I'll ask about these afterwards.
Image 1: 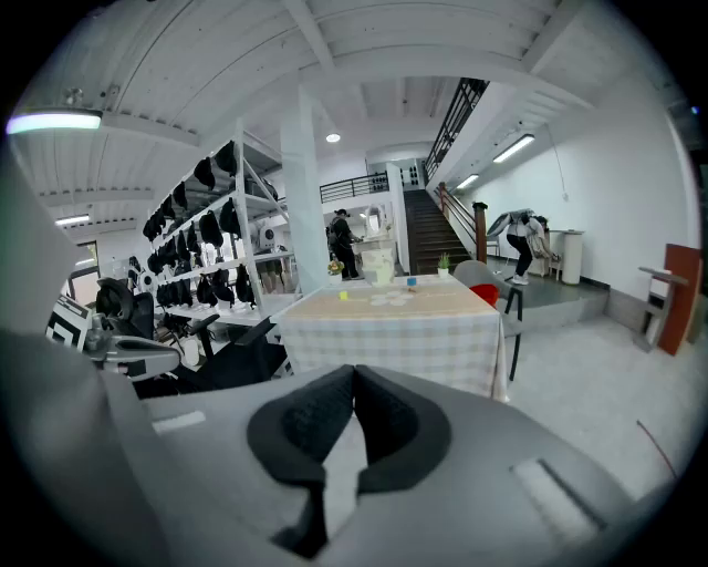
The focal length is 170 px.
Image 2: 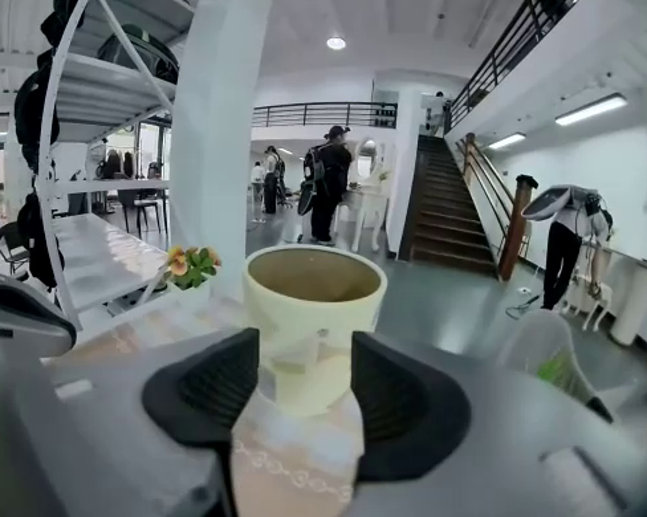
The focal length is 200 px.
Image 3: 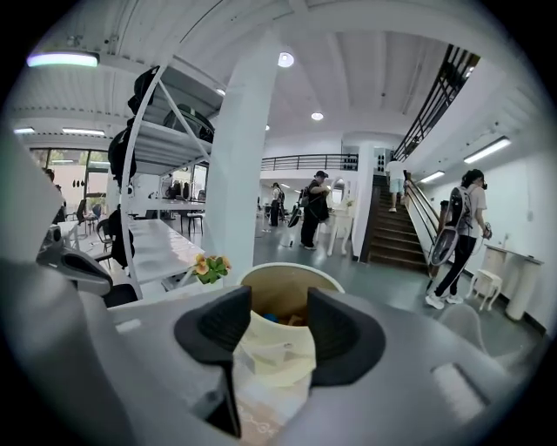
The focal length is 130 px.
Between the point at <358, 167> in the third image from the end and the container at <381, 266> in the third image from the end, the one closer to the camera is the container at <381, 266> in the third image from the end.
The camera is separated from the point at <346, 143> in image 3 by four thousand seven hundred one millimetres.
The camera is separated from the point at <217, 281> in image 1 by nine hundred twenty-five millimetres.
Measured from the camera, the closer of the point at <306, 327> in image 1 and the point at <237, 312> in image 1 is the point at <306, 327> in image 1.
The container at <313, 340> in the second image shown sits one hundred eighty-three millimetres from the camera.
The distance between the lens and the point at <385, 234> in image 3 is two thousand three hundred ninety-seven millimetres.
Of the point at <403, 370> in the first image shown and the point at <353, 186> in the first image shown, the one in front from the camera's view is the point at <403, 370> in the first image shown.
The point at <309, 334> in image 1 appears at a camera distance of five hundred eighty millimetres.
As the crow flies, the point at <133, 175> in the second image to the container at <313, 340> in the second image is five thousand four hundred ninety-seven millimetres.
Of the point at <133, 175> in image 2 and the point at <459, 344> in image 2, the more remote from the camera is the point at <133, 175> in image 2.
